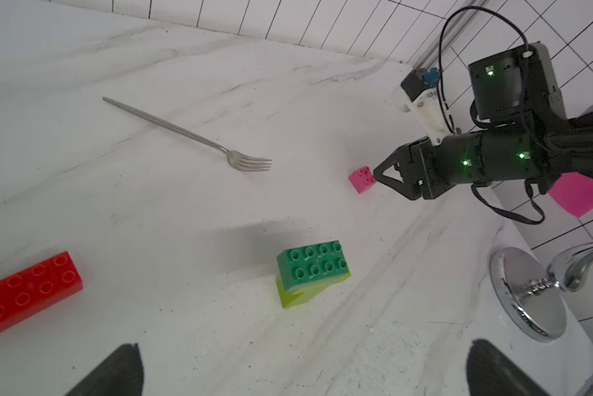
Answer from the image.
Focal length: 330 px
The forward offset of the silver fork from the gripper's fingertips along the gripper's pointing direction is 346 mm.
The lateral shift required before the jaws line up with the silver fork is 60 mm left.
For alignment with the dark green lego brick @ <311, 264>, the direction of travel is right.
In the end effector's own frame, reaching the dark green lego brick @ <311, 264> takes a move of 14 mm right, 131 mm down and 178 mm forward.
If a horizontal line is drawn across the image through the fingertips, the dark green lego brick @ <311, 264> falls above it.
